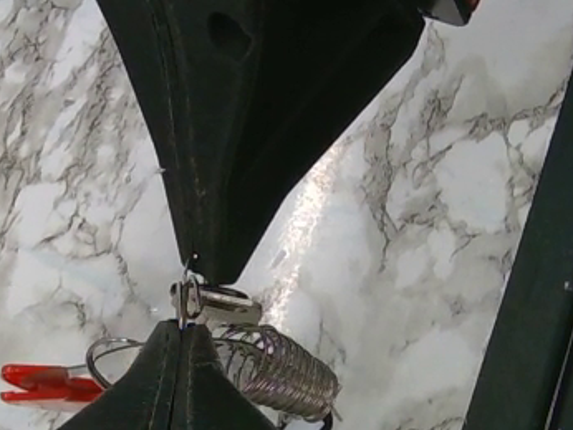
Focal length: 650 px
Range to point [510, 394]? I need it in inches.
12.6 in
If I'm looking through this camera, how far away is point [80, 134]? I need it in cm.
38.9 cm
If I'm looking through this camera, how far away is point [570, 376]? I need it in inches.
12.7 in
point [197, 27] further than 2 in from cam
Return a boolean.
true
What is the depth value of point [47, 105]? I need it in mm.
399 mm
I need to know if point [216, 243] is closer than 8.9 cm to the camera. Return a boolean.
false
